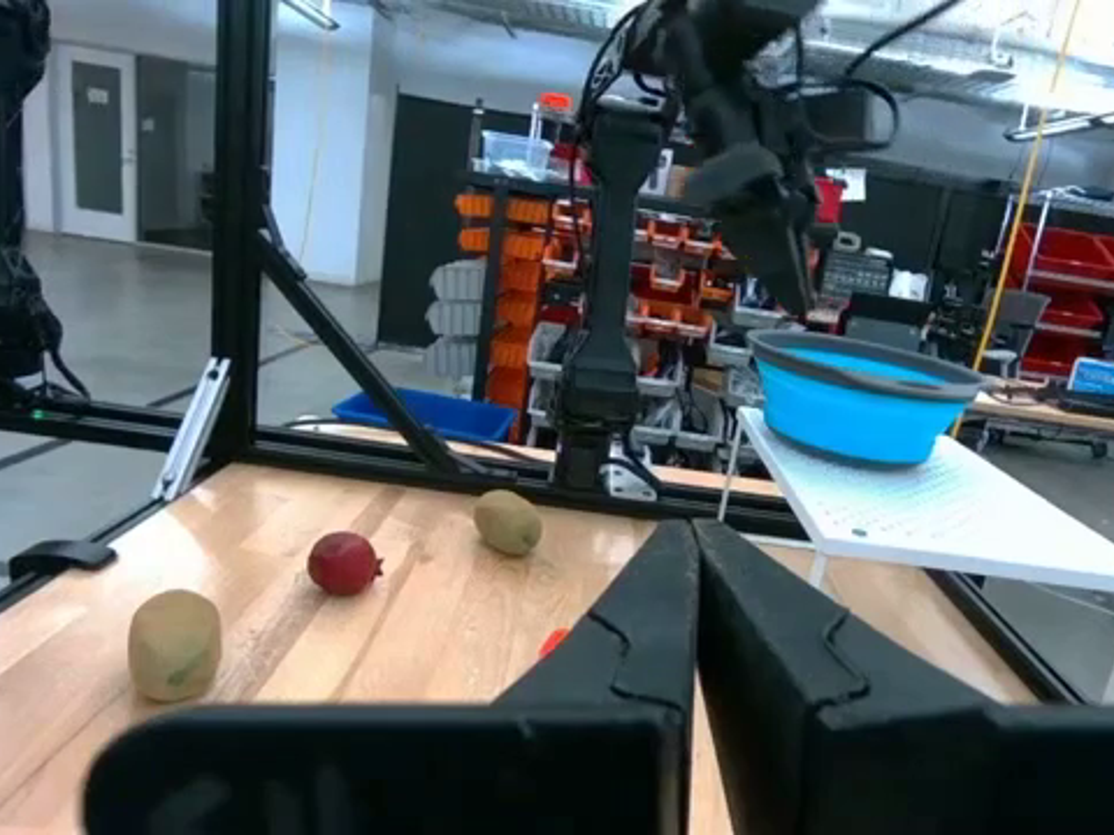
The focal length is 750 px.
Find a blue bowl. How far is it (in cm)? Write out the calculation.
Position in the image: (866, 397)
Edge pixels: (765, 383), (951, 420)
Span in pixels = √((951 - 765)² + (420 - 383)²) = 190 px
Physical span ≈ 14.3 cm
Distance from the camera = focal length × physical span / span in pixels = 750 × 14.3 / 190 = 56.4 cm
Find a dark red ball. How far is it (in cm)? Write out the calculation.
Position in the image: (344, 564)
Edge pixels: (309, 563), (379, 563)
Span in pixels = 379 - 309 = 70 px
Physical span ≈ 4.9 cm
Distance from the camera = focal length × physical span / span in pixels = 750 × 4.9 / 70 = 52.5 cm
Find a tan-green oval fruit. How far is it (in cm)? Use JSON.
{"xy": [175, 645], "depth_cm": 41.3}
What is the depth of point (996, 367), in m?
3.46
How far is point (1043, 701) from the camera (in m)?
0.55
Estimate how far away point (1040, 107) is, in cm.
456.5
